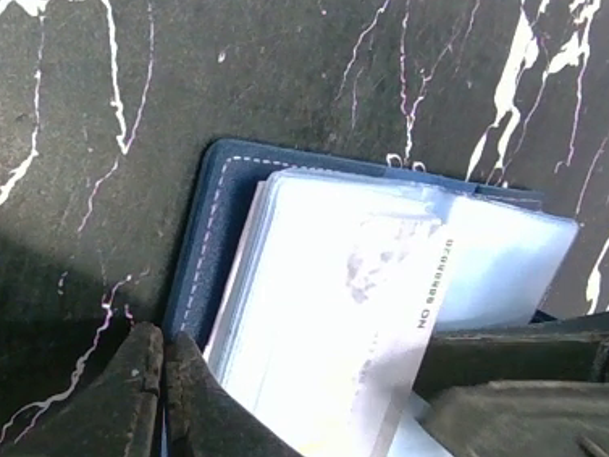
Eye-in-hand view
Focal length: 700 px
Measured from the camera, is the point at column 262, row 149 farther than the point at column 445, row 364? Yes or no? No.
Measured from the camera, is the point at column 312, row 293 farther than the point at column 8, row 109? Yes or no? Yes.
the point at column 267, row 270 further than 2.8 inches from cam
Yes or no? Yes.
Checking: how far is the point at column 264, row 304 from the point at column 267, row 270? 0.3 inches.
